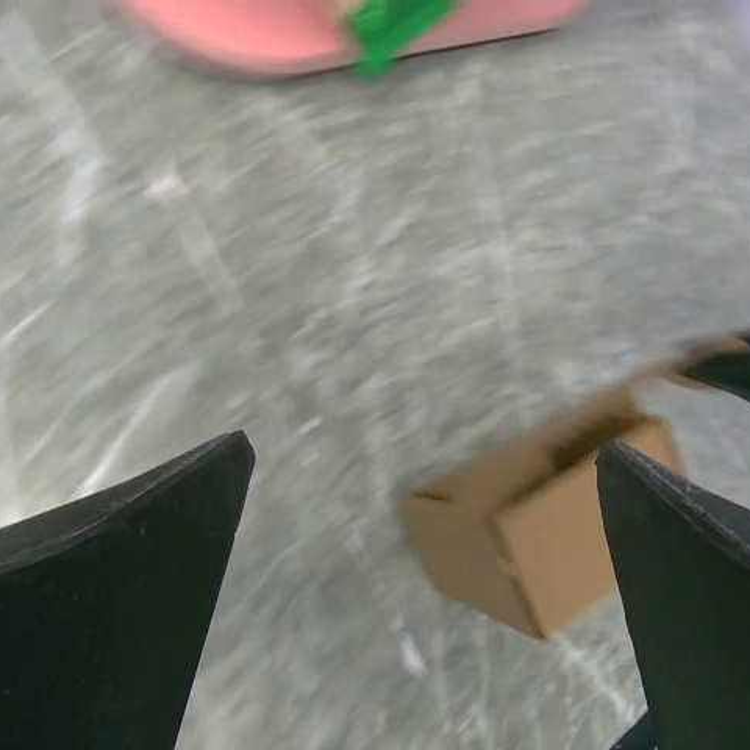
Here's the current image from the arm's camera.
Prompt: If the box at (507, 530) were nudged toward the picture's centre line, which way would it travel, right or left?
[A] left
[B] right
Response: [A]

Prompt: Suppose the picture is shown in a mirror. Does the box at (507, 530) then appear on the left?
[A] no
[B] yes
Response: [B]

